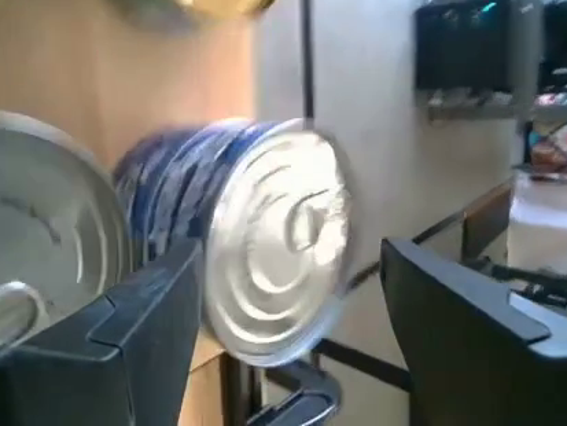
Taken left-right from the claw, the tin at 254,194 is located 1.1 cm left.
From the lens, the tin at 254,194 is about 14.3 cm away.
